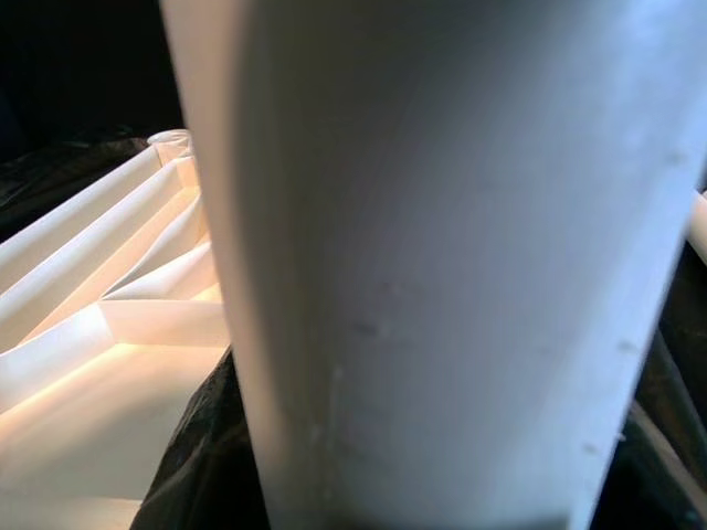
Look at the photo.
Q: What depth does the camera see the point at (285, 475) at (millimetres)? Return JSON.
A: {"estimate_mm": 59}
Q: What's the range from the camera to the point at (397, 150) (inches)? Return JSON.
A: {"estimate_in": 1.8}
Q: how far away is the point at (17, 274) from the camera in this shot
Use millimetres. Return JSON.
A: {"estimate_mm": 295}
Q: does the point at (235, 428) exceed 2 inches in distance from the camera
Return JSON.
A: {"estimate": true}
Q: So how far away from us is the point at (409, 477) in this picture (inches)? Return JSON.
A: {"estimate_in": 2.1}
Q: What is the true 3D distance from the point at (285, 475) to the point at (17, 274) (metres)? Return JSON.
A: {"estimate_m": 0.322}
